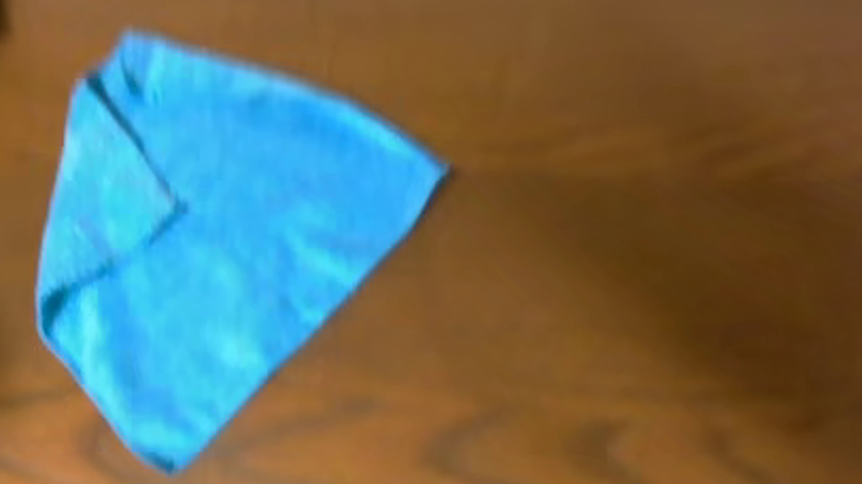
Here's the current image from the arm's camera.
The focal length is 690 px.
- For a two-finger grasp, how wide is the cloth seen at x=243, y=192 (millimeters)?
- 278 millimeters.
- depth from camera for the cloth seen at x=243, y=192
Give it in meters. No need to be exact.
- 0.53 meters.
